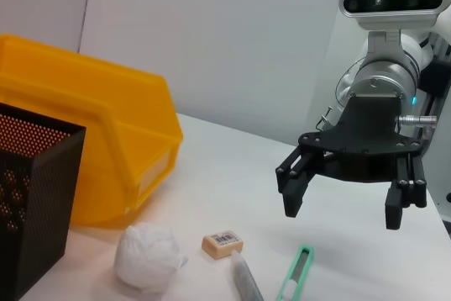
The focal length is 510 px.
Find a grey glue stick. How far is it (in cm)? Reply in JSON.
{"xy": [245, 280], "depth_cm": 42.0}
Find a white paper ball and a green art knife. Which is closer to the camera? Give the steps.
White paper ball: at (149, 258), depth ≈ 38.2 cm
Green art knife: at (294, 274), depth ≈ 45.6 cm
Comparison: 38.2 < 45.6
Closer: white paper ball
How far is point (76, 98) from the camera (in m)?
0.416
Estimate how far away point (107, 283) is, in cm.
39.4
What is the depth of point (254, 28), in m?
0.850
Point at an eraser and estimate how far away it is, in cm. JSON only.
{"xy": [222, 244], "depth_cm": 46.4}
